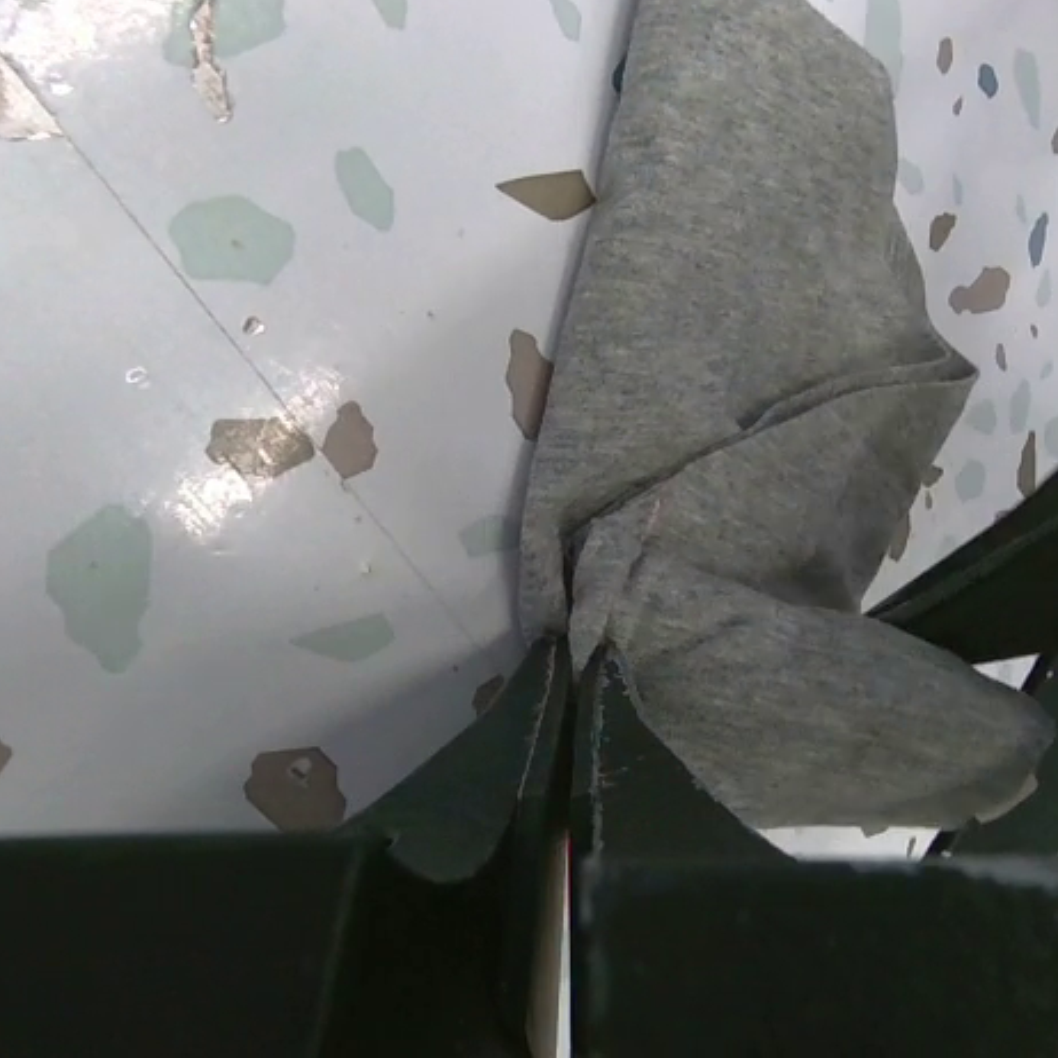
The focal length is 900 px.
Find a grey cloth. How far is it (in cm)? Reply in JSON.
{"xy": [759, 392], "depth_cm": 17.3}
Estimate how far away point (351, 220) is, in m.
0.123
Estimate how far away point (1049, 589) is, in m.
0.147
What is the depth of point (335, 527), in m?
0.128
